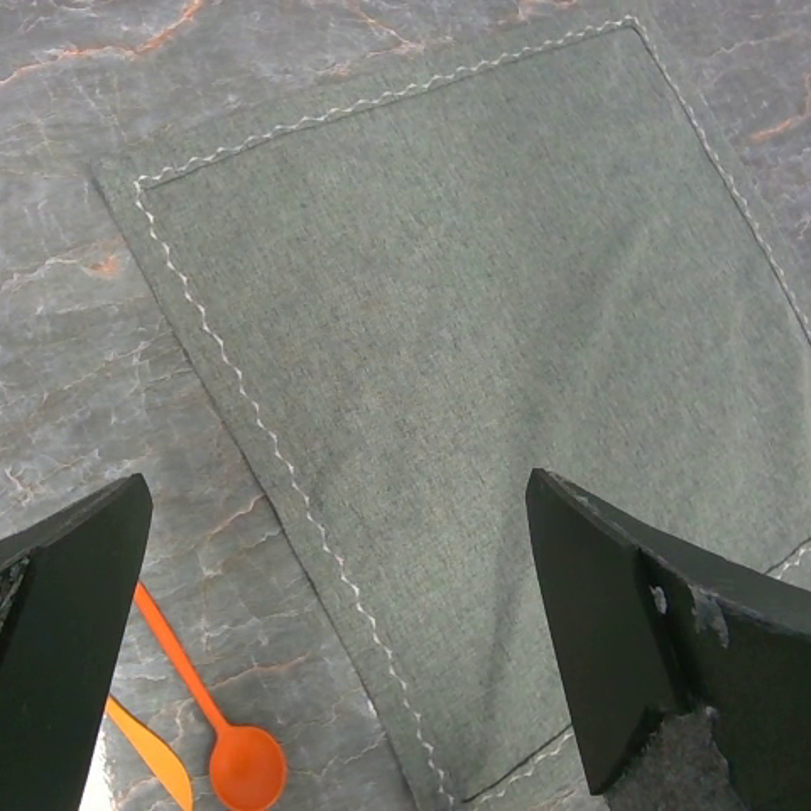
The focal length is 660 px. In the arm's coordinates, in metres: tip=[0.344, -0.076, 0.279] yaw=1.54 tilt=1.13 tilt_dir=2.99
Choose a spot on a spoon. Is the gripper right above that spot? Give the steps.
Spoon: at (225, 744)
Going straight down, the gripper lands at: (232, 537)
Offset right in the image: about 0.000 m
Offset up in the image: about -0.116 m
Image right, in the arm's axes = (cos(yaw), sin(yaw)) = (cos(1.54), sin(1.54)) = (0.031, 1.000)
Image up, in the arm's axes = (-sin(yaw), cos(yaw)) = (-1.000, 0.031)
Move = offset right * image right + offset up * image up = 0.000 * (0.031, 1.000) + (-0.116) * (-1.000, 0.031) = (0.116, -0.004) m
Target = tip + move = (0.344, -0.076) + (0.116, -0.004) = (0.460, -0.080) m
Distance to move = sqrt(0.116^2 + (-0.004)^2) = 0.116 m
Lined up (within 0.02 m)? 0.116 >= 0.02, so no
